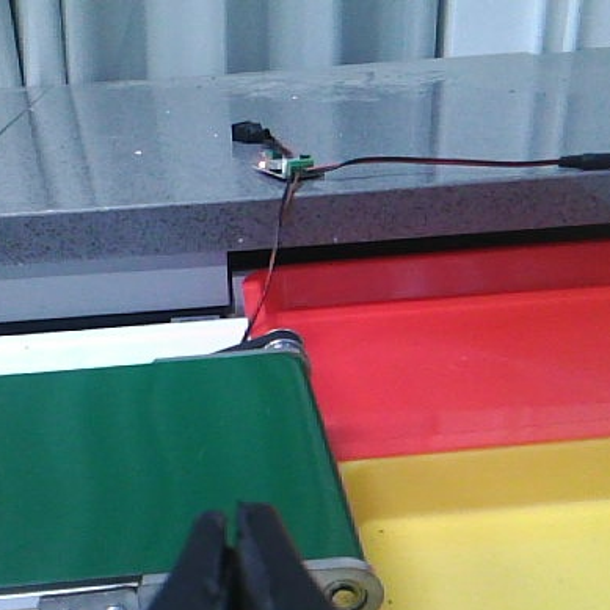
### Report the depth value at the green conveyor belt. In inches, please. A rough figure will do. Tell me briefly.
I'd say 12 inches.

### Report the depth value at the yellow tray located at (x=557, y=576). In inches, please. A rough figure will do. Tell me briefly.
I'd say 13 inches.

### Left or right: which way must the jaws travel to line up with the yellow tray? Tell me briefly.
For the yellow tray, it's right.

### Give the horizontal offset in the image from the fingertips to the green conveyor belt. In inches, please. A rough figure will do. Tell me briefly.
3 inches to the left, more or less.

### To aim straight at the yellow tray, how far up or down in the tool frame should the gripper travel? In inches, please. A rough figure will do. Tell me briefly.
Nudge it 5 inches down.

